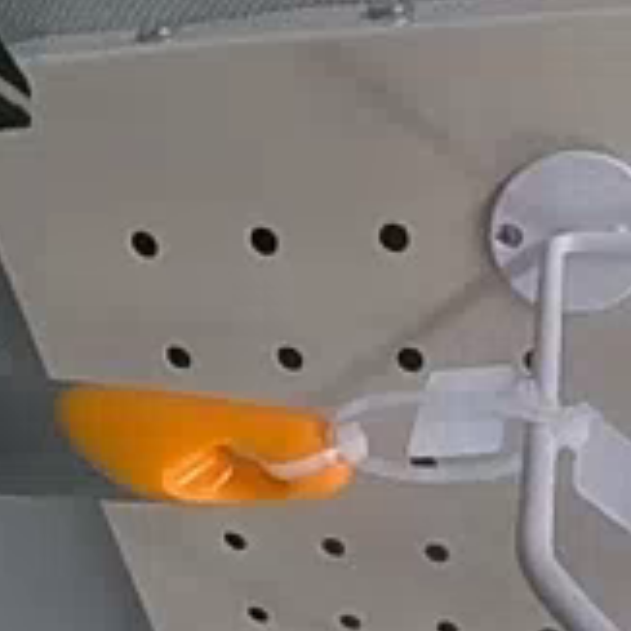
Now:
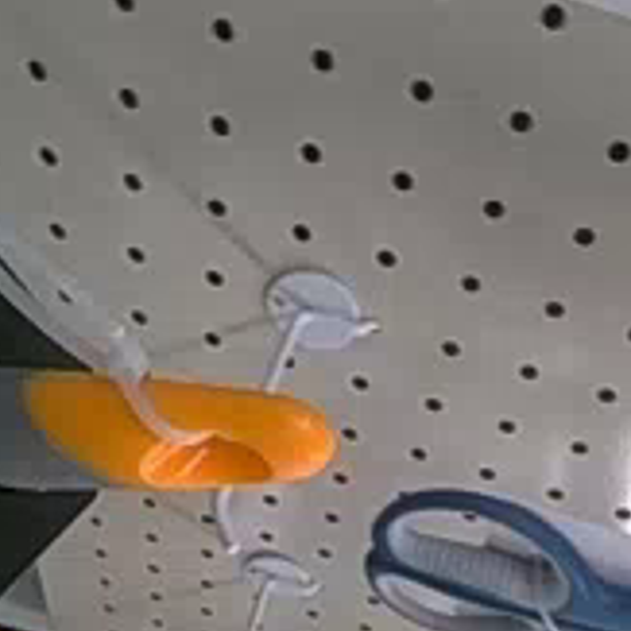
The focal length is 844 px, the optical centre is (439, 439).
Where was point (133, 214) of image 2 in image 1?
out of view
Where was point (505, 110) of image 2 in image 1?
out of view
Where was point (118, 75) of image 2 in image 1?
[337, 605]
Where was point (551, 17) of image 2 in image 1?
out of view
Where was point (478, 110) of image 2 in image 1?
out of view
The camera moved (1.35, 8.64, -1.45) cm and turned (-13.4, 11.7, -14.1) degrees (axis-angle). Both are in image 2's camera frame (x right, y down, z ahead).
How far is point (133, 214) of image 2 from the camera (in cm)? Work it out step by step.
Same point in image 1: out of view, so can't triangulate
Estimated depth ≈ 28.3 cm
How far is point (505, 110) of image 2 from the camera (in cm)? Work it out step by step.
Same point in image 1: out of view, so can't triangulate
Estimated depth ≈ 23.4 cm
